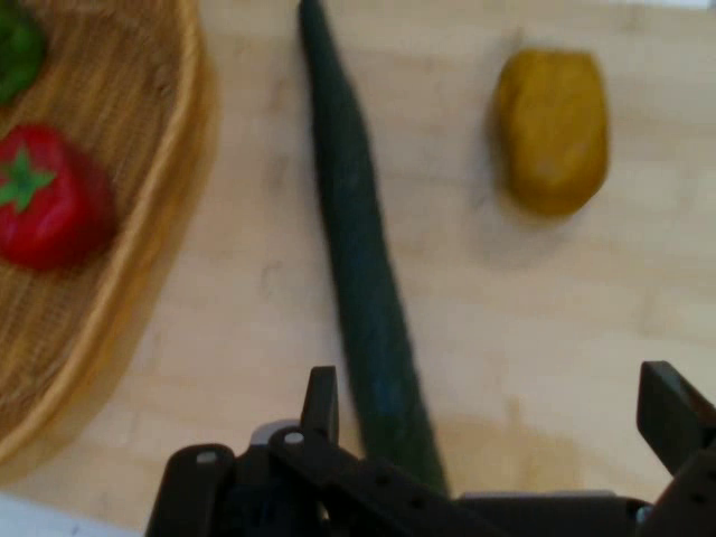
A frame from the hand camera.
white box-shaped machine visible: N
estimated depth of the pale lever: not visible
